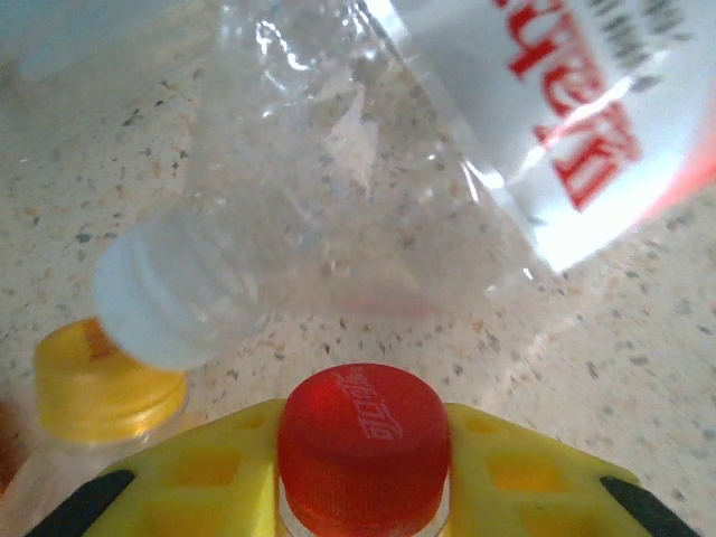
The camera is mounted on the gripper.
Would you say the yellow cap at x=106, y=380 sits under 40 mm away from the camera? no
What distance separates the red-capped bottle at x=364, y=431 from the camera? approx. 73 mm
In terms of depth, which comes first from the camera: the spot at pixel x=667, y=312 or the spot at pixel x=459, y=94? the spot at pixel x=459, y=94
